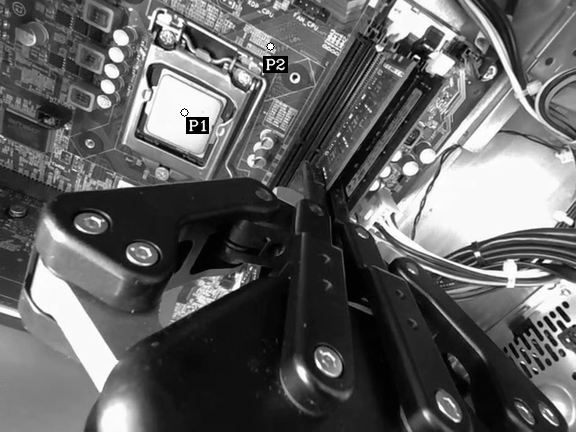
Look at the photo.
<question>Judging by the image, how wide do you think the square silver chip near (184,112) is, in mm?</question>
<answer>About 30 millimeters</answer>
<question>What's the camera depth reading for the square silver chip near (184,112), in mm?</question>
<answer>About 161 millimeters</answer>
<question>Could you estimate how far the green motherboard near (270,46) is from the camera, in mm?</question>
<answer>About 152 millimeters</answer>
